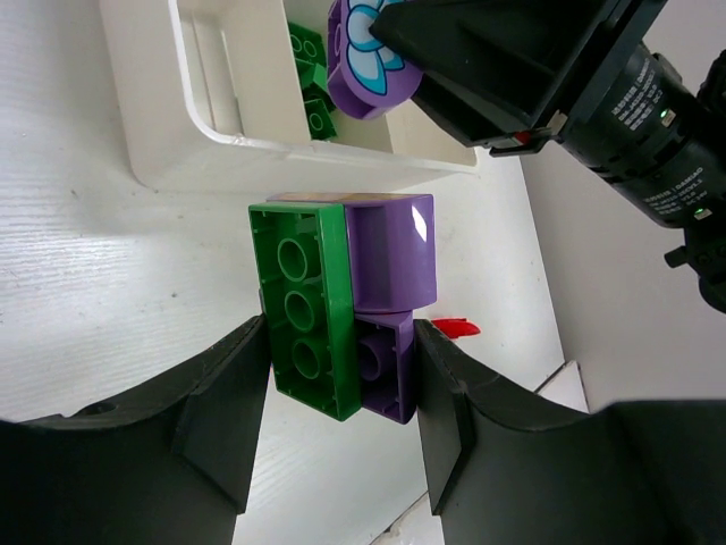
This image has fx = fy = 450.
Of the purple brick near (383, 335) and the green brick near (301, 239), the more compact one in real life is the purple brick.
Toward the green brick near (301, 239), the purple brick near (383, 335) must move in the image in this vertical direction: up.
